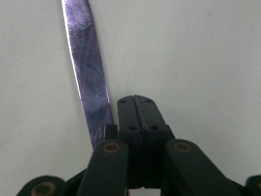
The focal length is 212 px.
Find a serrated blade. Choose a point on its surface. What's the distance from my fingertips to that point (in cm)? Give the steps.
Where the fingertips would meet: at (135, 112), depth ≈ 11.4 cm
Serrated blade: at (86, 58), depth ≈ 9.8 cm
Forward = object depth - fingertip depth = 9.8 - 11.4 = -1.6 cm
Right of the fingertips ≈ -2.4 cm
Down from the fingertips ≈ -2.6 cm
Total distance = √(forward² + right² + down²) = √((-1.6)² + (-2.4)² + (-2.6)²) = 3.9 cm
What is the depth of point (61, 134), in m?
0.113
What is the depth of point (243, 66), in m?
0.129
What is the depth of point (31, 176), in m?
0.109
